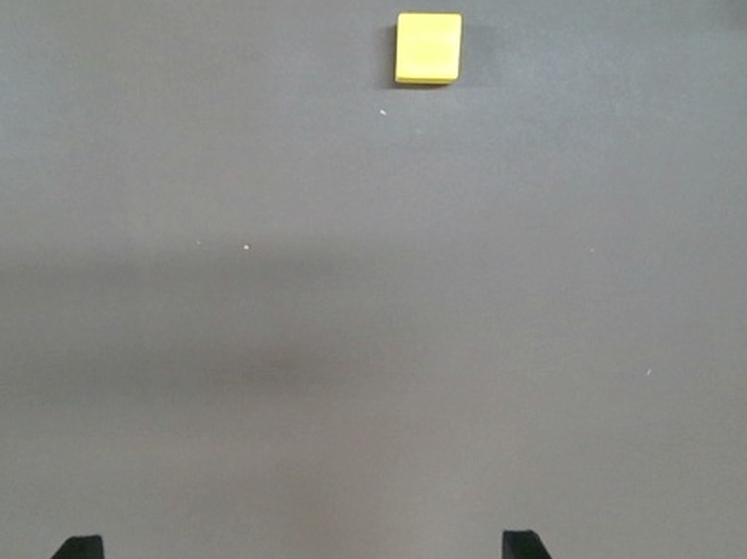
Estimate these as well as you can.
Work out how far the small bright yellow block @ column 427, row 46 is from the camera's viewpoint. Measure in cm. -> 53.4 cm
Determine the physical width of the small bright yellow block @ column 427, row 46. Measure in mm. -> 48 mm
